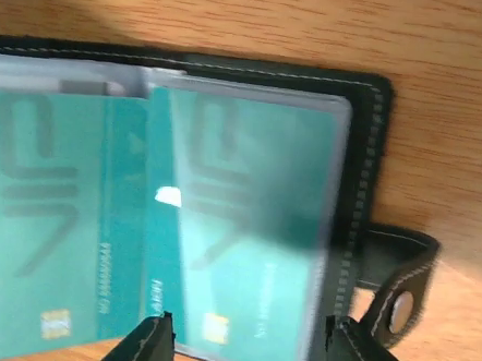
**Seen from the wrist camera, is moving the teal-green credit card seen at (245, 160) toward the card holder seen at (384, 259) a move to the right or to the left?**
Right

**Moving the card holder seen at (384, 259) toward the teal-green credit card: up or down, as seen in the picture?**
Up

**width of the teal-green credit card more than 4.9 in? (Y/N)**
N

